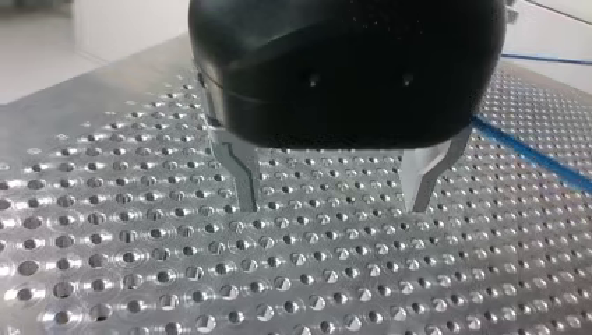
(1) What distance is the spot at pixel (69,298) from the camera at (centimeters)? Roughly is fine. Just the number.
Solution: 18
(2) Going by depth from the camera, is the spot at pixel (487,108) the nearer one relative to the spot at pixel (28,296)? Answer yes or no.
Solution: no
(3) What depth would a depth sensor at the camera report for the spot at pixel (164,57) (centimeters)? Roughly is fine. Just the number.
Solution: 37
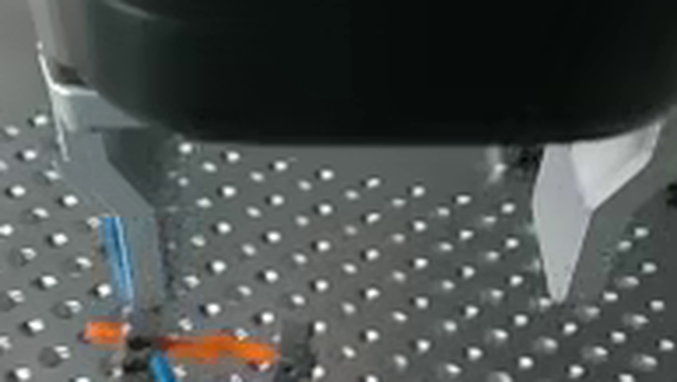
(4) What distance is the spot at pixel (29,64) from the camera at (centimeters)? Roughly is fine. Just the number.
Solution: 45
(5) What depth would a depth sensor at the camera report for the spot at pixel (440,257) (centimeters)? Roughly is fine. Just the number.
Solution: 43
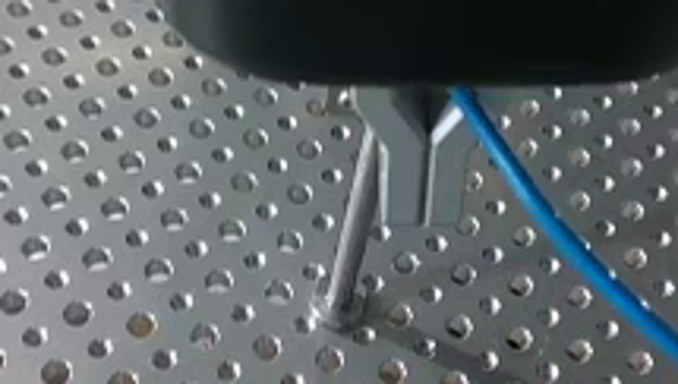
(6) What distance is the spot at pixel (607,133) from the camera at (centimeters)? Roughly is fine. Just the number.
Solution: 37
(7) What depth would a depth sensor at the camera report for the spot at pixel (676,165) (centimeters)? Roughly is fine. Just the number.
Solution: 36
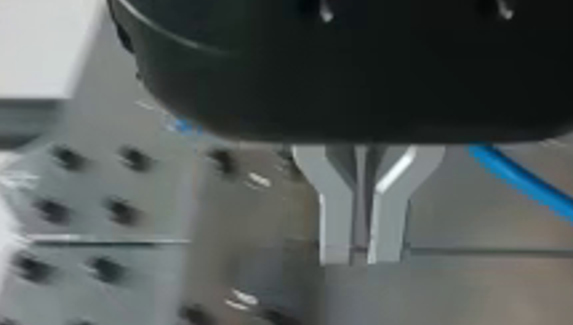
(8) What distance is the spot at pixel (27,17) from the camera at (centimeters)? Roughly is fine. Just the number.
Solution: 164
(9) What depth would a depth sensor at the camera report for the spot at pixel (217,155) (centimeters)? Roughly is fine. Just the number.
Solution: 35
